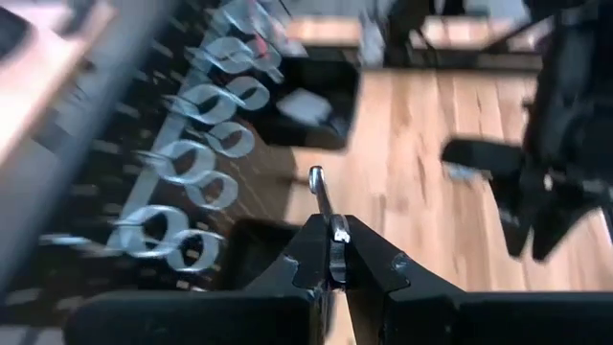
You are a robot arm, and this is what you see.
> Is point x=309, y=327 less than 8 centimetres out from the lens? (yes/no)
Yes.
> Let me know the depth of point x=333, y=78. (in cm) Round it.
35 centimetres.
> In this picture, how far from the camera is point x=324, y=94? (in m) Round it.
0.35 metres.
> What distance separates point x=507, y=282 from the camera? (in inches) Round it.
19 inches.
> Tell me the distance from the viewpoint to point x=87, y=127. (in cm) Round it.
16 centimetres.
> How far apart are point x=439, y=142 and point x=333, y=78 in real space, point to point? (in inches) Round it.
15 inches.
